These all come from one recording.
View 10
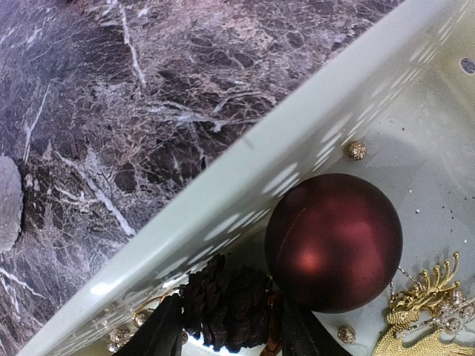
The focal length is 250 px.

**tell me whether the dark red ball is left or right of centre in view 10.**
right

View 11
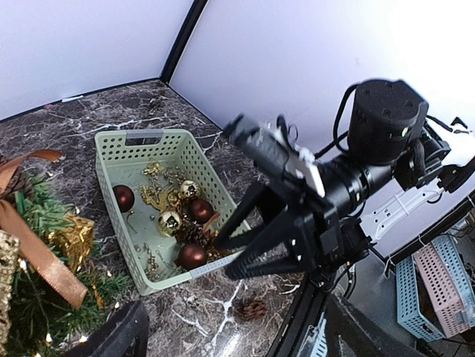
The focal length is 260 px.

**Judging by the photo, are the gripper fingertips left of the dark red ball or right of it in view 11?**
right

